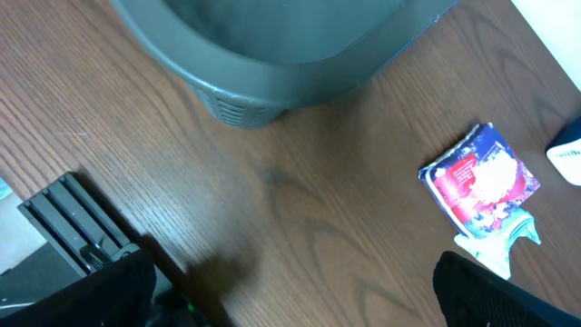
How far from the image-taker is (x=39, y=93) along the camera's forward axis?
35.3cm

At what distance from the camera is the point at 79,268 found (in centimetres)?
30.7

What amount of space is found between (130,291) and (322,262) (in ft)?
1.132

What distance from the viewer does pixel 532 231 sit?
438mm

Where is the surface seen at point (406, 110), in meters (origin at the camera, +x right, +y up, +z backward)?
(0.178, 0.084, -0.463)

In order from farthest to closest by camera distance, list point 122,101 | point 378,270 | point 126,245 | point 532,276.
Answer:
point 532,276
point 378,270
point 122,101
point 126,245

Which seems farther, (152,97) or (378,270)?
(378,270)

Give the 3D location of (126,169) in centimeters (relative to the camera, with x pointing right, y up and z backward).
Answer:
(-20.6, -0.7, -36.4)

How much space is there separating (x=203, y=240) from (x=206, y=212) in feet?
0.116

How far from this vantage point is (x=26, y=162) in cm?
34.2

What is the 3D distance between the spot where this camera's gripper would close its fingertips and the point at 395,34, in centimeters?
13.3

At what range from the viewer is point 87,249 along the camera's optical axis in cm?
32.7

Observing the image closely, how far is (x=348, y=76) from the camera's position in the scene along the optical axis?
0.148 meters

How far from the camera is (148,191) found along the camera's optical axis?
0.366 meters

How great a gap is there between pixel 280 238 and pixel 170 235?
0.460ft

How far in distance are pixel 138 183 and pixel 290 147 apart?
201 millimetres

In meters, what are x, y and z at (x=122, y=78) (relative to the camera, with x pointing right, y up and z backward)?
(-0.219, 0.109, -0.375)

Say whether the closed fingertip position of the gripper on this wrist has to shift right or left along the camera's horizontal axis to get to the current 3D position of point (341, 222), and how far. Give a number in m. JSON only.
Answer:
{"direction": "right", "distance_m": 0.070}

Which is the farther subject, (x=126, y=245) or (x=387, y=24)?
(x=126, y=245)

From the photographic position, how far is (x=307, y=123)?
423mm

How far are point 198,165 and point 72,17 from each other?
0.246m

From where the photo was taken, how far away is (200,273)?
368 millimetres

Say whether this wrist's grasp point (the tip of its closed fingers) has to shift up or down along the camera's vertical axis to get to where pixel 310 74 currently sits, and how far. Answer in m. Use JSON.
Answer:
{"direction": "up", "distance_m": 0.078}

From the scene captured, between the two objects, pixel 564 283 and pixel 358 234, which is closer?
pixel 358 234

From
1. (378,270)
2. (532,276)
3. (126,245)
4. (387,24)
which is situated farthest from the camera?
(532,276)

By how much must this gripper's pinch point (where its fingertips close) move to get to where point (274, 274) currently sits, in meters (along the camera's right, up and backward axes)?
(-0.023, -0.112, -0.292)

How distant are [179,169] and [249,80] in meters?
0.275
